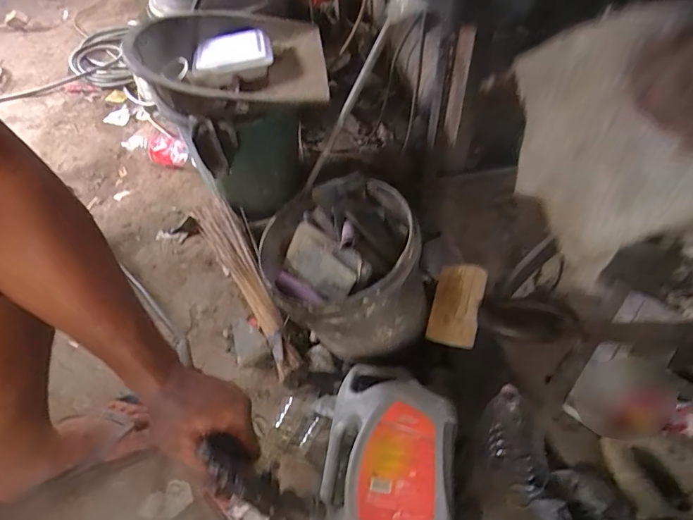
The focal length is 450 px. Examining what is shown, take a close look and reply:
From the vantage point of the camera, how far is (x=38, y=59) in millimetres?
1748

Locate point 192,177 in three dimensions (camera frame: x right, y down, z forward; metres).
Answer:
(-0.435, -0.234, 1.263)

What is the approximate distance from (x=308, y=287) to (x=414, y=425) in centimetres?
26.1

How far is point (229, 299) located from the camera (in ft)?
3.242

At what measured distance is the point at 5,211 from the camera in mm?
349

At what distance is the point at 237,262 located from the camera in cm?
100.2

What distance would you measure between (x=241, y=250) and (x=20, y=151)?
0.668 metres

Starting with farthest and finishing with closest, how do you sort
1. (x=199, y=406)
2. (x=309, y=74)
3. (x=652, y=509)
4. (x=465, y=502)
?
(x=309, y=74), (x=465, y=502), (x=652, y=509), (x=199, y=406)

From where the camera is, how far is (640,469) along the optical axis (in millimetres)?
571

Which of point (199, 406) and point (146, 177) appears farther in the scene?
point (146, 177)

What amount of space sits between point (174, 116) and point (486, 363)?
0.786m

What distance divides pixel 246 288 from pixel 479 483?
57.7 cm

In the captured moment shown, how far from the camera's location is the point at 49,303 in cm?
39.1

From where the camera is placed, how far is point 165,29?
3.172 feet

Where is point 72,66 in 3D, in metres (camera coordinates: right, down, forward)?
(-1.033, -0.730, 1.686)

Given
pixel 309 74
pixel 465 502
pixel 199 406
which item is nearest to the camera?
pixel 199 406

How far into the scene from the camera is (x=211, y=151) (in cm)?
92.4

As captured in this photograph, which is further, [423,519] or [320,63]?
[320,63]

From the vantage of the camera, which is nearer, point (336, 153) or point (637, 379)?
point (637, 379)

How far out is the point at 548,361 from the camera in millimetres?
714

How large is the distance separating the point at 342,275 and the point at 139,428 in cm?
43.4

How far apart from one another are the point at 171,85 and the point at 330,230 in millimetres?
428

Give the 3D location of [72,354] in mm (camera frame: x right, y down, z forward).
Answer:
(-533, 184, 867)
